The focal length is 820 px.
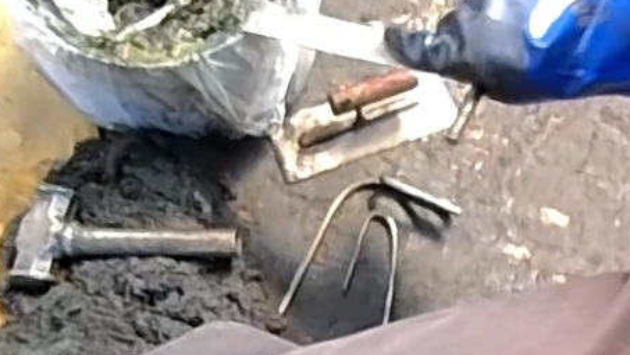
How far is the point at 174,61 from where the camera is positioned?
73.6 cm

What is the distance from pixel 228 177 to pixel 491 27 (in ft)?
1.256

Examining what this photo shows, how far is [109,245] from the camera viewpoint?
0.822 meters

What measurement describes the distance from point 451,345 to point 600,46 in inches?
11.54

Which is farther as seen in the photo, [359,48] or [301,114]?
[301,114]

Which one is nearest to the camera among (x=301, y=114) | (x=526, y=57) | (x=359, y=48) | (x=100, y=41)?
(x=526, y=57)

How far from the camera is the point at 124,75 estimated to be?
2.495ft

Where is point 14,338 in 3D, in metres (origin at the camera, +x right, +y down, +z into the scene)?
(-0.284, 0.153, 0.814)

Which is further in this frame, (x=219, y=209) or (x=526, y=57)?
(x=219, y=209)

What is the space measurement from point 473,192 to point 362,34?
0.242 m

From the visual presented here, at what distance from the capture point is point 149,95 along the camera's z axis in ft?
2.604

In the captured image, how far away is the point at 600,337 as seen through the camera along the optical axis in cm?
32.3

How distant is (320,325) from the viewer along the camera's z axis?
0.810m

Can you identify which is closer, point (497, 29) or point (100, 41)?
point (497, 29)

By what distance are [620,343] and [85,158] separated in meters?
0.698

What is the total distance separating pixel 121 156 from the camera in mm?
872

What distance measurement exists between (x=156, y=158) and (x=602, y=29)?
0.496 meters

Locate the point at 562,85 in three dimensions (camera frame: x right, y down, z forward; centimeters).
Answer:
(17.7, -6.6, 57.3)

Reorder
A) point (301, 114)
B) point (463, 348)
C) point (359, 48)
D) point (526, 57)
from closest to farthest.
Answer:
1. point (463, 348)
2. point (526, 57)
3. point (359, 48)
4. point (301, 114)

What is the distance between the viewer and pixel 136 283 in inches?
31.84

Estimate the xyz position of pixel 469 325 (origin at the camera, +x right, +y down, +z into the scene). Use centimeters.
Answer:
(6.4, 6.1, 33.6)

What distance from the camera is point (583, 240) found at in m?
0.817

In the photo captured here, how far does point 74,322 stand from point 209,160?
205 millimetres
